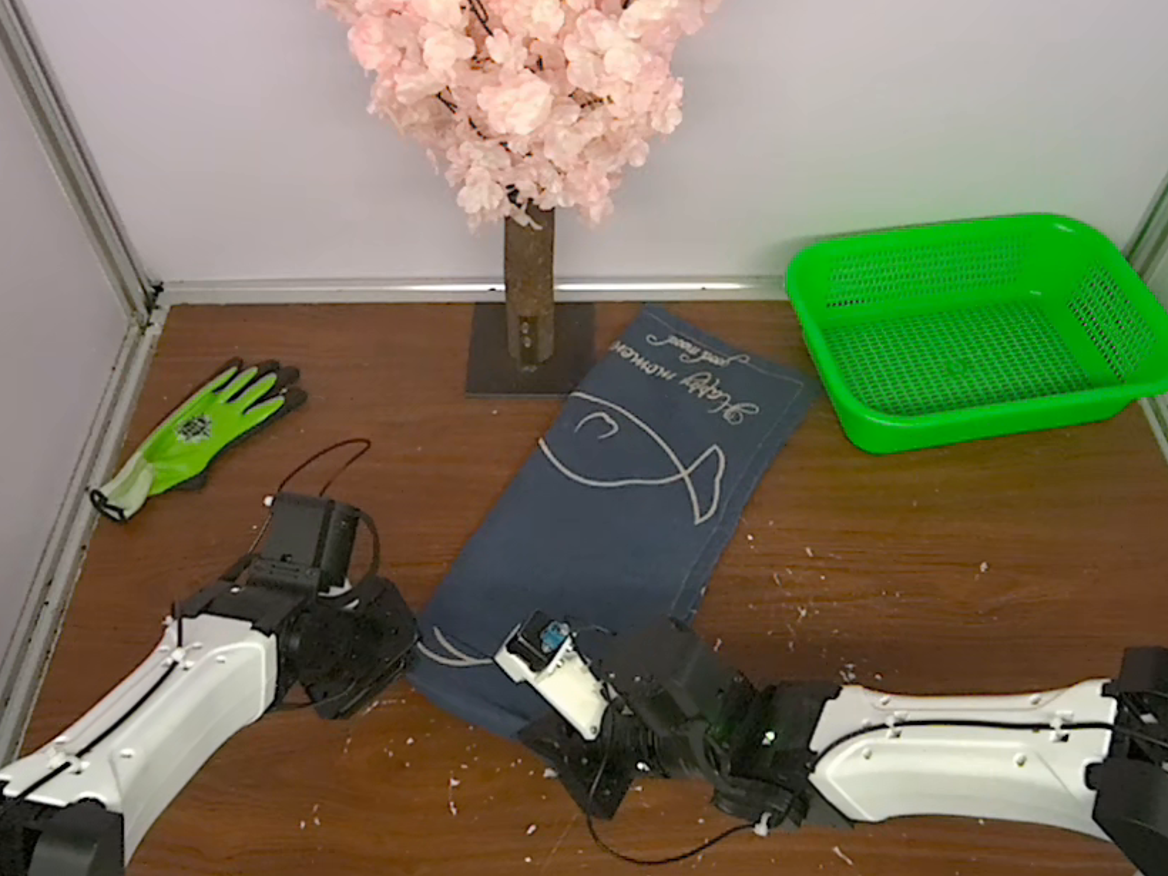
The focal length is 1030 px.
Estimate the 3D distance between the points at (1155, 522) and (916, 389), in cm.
26.7
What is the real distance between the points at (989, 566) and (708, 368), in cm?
35.4
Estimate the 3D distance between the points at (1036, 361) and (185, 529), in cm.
93.3
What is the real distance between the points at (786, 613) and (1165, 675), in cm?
49.8
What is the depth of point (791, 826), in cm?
61.8
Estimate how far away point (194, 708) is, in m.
0.545
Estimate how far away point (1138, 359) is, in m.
1.092
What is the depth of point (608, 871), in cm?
82.2
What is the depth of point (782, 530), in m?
1.025
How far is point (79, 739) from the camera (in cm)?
49.9
